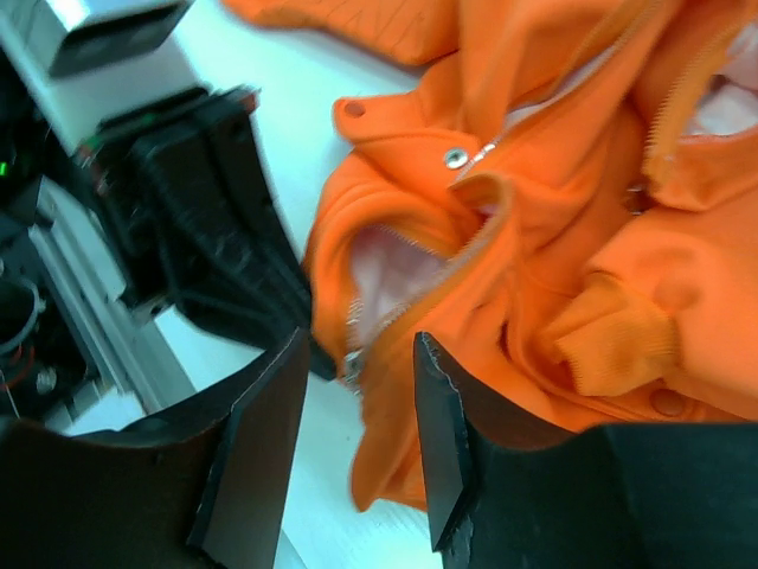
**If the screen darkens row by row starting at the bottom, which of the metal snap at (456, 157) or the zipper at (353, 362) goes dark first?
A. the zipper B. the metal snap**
A.

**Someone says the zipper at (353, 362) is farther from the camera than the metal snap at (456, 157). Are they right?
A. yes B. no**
B.

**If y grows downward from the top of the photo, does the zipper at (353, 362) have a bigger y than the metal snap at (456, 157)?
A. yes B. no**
A.

